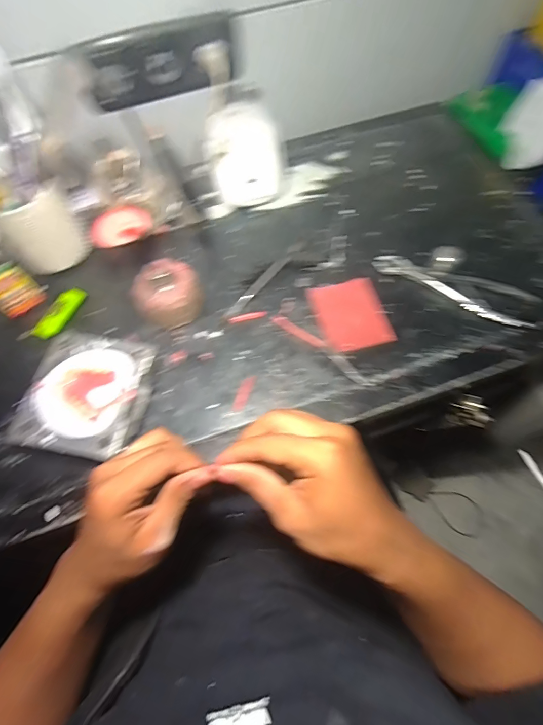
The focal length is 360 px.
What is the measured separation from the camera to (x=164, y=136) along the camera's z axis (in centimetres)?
55.8

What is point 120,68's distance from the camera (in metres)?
0.478

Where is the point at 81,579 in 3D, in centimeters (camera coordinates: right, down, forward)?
(-14.3, 16.2, 27.1)

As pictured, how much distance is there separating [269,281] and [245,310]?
0.175ft

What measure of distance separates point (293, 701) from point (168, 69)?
713 mm

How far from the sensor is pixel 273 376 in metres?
0.430

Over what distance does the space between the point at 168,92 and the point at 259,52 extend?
142mm

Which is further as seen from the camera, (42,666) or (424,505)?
(424,505)

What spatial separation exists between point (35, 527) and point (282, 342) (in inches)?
12.90

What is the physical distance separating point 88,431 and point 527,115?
0.795 meters

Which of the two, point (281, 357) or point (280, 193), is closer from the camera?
point (281, 357)

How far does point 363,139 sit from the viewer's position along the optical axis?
1.994 ft

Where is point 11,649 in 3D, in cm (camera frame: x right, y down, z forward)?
(-21.7, 24.0, 30.2)

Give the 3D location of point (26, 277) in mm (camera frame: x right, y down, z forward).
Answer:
(-307, -106, 452)

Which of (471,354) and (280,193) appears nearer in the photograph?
(471,354)

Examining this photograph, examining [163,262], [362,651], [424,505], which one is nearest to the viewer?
[362,651]

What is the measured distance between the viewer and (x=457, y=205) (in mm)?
540

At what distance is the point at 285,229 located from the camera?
1.822ft

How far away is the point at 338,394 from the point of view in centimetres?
42.3

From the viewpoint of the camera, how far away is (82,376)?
38.2cm

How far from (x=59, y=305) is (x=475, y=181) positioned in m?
0.629

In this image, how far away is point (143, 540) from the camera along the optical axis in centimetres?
26.6

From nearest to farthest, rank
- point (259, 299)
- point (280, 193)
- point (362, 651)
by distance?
1. point (362, 651)
2. point (259, 299)
3. point (280, 193)
